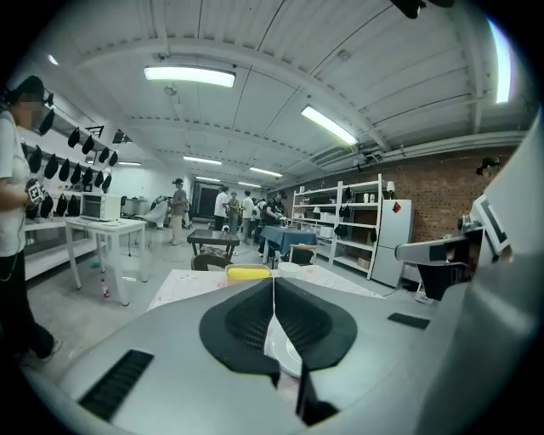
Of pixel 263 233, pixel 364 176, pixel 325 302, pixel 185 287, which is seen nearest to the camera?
pixel 325 302

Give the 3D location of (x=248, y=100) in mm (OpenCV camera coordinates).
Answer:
(-501, -2328, 2038)

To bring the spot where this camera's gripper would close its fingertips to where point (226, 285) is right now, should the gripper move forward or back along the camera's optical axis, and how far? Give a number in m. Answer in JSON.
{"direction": "forward", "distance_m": 0.301}

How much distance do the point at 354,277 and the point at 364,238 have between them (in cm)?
106.9

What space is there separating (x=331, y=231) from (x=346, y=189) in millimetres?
1239

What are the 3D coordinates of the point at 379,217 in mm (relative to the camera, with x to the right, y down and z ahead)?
(2185, 7, 2228)

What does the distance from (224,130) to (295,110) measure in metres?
1.954

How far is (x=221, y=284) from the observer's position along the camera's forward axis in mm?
410

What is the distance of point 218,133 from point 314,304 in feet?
13.123

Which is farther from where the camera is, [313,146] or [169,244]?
[313,146]

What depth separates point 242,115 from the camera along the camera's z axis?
249.5 centimetres

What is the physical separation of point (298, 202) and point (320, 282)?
5213 millimetres

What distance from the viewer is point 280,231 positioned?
2.091 m

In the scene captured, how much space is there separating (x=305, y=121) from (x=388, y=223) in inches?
111.12

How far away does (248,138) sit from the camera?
3328mm

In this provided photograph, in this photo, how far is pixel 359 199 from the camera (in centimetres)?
324.7

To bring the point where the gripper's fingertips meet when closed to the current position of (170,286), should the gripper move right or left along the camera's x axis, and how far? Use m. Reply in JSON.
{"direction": "left", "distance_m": 0.336}

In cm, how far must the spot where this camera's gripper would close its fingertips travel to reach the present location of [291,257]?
161.6

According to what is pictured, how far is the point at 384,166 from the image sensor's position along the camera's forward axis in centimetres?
272.6

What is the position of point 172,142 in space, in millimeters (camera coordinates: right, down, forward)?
(-3423, -2517, 3319)

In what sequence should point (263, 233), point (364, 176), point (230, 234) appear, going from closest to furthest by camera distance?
1. point (230, 234)
2. point (263, 233)
3. point (364, 176)

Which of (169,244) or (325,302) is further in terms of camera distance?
(169,244)

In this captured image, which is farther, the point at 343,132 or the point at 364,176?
the point at 364,176

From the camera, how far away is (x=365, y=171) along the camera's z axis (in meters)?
3.260

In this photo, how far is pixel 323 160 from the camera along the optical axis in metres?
4.042

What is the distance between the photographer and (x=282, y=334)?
0.739ft

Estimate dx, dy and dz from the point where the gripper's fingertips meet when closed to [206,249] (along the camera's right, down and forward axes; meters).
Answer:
(-1.003, 0.435, 1.659)
